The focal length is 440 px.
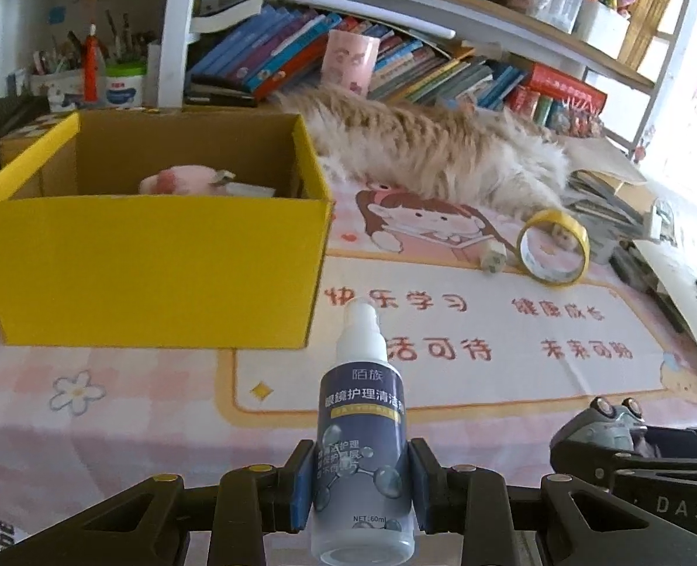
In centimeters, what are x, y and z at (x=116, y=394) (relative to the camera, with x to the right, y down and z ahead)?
(-14.9, 6.6, 24.5)

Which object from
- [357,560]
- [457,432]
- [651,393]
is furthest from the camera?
[651,393]

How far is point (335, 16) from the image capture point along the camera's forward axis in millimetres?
679

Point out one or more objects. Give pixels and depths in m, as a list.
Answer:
- yellow box (152,266): 0.245 m

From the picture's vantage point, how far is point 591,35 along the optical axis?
0.634m

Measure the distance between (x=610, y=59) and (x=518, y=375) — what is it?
0.739 metres

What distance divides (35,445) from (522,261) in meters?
0.503

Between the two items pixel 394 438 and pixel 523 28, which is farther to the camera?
pixel 523 28

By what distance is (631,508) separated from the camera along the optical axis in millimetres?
65

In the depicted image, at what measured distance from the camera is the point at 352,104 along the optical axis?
578 millimetres

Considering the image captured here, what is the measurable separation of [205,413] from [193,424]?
0.011 metres

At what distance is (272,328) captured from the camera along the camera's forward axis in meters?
0.295

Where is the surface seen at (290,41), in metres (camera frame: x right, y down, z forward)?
(-0.104, -0.433, 0.691)

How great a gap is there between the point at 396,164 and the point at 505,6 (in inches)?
17.44

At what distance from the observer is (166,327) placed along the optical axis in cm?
27.5

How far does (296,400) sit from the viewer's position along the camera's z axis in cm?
27.4

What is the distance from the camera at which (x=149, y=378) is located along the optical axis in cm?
26.2

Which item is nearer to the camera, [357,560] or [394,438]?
[357,560]
